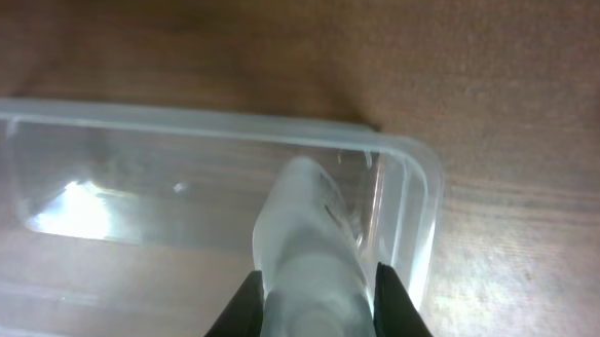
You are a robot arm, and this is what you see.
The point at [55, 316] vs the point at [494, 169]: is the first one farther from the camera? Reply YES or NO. YES
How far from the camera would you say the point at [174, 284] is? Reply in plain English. The point at [174, 284] sits 0.287 meters from the camera.
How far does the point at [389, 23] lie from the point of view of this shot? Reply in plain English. Relative to the camera, the point at [389, 23] sits at a depth of 0.213 meters.
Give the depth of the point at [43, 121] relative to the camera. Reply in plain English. The depth of the point at [43, 121] is 0.257 meters.
